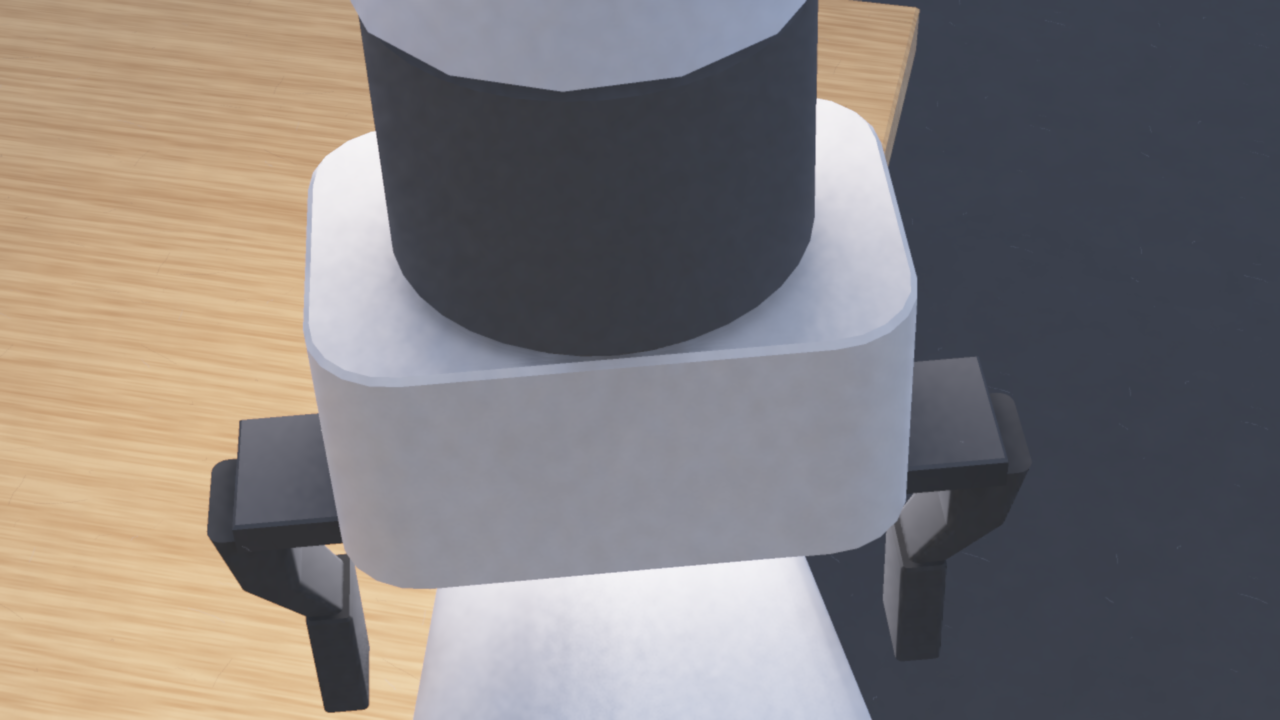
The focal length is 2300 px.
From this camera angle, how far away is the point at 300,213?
111.0cm

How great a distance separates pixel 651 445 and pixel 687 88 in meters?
0.06

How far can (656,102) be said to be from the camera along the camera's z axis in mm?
274

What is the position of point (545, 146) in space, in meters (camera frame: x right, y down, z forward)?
(-0.011, -0.026, 0.278)

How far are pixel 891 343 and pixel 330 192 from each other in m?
0.09

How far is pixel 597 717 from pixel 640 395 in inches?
2.33

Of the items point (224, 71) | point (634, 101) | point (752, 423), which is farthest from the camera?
point (224, 71)

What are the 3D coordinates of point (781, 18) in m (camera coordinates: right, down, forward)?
(0.017, -0.041, 0.276)

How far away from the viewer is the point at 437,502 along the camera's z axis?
12.53 inches

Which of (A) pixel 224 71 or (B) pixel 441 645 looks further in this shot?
(A) pixel 224 71

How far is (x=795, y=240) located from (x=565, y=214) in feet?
0.12

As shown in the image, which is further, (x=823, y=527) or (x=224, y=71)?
(x=224, y=71)

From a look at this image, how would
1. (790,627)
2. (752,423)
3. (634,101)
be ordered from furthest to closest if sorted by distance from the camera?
(790,627)
(752,423)
(634,101)

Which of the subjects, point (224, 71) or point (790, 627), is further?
point (224, 71)

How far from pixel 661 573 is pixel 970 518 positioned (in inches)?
1.96

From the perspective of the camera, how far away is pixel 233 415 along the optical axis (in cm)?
99.0

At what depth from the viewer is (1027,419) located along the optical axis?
2.28 metres

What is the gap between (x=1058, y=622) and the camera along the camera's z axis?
81.09 inches

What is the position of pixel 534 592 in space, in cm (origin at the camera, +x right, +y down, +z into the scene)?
(-1.7, 3.7, 37.0)

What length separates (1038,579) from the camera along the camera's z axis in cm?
210.3

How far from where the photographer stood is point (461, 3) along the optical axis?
10.42 inches

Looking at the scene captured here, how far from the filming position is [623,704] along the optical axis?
1.125ft

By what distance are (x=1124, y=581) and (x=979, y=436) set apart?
5.922ft
